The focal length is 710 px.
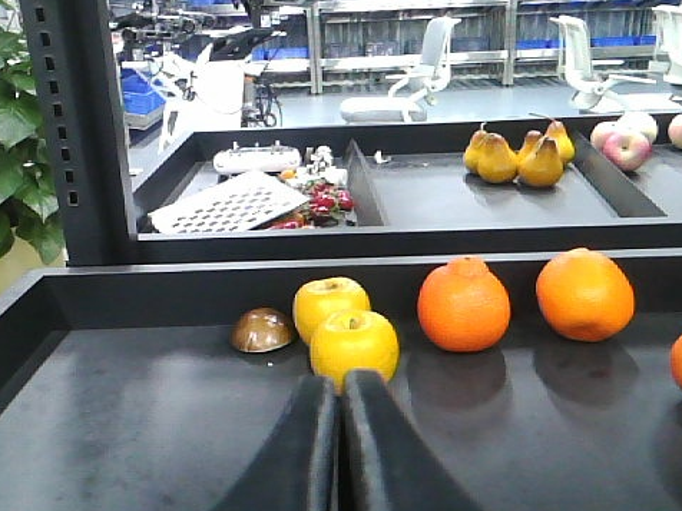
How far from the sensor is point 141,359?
0.766 m

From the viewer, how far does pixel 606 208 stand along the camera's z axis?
1228 mm

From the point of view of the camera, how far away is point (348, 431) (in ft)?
0.320

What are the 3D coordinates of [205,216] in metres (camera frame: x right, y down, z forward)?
(-0.219, -0.062, 1.138)

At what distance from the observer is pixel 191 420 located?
0.658 m

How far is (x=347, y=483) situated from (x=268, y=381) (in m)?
0.635

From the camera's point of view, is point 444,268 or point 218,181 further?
point 218,181

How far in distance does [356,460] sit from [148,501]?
0.515 m

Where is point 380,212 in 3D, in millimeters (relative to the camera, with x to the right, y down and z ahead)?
(60, -66, 1100)

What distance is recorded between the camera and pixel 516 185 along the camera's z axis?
137.5 centimetres

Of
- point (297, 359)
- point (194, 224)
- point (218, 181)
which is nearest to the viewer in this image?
point (297, 359)

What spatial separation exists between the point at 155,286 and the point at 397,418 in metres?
0.758

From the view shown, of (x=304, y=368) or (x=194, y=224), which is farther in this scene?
(x=194, y=224)

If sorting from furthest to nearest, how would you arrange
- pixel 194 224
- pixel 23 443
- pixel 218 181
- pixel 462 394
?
pixel 218 181
pixel 194 224
pixel 462 394
pixel 23 443

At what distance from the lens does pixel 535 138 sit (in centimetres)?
137.4

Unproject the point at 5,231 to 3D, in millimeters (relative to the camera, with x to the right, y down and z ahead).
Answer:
(-990, -72, 2094)

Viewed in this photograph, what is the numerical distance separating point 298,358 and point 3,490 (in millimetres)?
303

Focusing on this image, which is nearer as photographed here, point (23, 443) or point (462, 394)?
point (23, 443)

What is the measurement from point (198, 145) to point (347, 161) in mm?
330

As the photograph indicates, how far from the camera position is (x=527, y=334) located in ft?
2.652

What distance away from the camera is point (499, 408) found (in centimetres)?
66.9

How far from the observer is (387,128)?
1598mm

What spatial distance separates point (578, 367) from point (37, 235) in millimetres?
1782
